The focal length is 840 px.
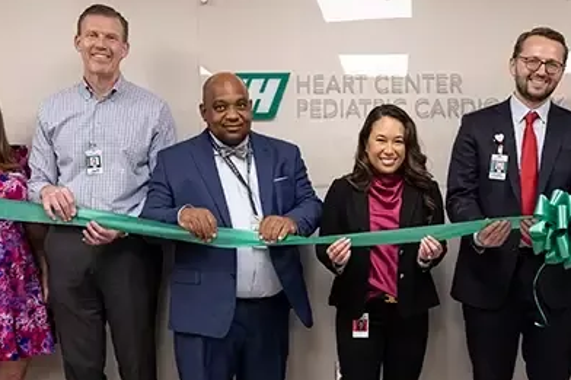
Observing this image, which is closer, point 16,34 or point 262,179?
point 262,179

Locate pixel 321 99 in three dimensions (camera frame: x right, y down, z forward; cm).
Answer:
(17, -40, 385)

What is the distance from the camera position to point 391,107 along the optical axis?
10.3ft

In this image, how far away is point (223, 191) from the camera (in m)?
3.31

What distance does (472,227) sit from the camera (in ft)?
9.66

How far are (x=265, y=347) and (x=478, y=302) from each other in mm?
888

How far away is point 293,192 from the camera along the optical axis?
134 inches

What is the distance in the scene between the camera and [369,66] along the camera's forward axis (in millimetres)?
3818

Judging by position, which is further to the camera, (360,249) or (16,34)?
(16,34)

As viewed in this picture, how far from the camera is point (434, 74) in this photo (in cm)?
377

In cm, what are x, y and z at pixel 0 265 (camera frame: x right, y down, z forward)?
(-112, 31, 346)

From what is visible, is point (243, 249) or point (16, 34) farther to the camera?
point (16, 34)

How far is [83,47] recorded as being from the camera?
3.49 m

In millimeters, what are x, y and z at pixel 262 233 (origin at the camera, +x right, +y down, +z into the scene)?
(-79, 163, 3107)

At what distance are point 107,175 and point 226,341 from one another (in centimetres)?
82

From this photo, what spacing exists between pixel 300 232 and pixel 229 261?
11.7 inches

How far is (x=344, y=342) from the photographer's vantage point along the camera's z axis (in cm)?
311

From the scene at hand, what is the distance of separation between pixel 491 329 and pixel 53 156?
1885 mm

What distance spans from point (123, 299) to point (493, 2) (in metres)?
2.04

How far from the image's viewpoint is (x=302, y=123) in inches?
152

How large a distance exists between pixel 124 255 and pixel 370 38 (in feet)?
4.73
